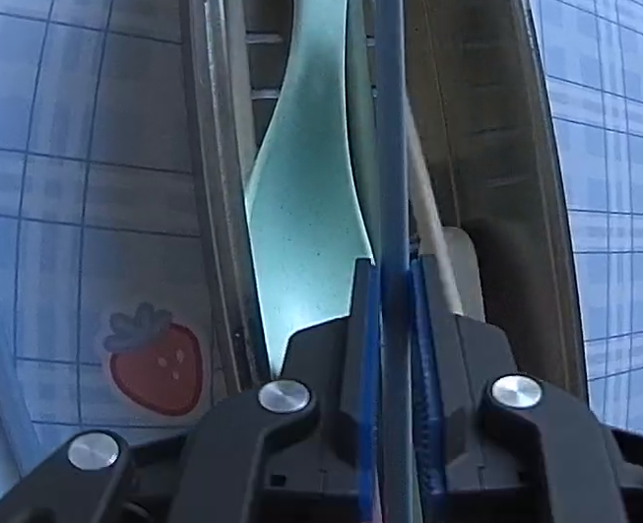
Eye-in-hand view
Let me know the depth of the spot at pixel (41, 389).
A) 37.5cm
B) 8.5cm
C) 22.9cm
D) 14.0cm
D
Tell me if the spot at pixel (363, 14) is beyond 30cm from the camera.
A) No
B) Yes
A
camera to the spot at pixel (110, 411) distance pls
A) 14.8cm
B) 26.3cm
A
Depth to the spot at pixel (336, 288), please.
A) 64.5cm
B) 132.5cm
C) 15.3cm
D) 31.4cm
C
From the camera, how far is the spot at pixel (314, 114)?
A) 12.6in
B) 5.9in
B
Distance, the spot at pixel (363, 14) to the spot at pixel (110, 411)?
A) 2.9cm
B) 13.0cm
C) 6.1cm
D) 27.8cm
B
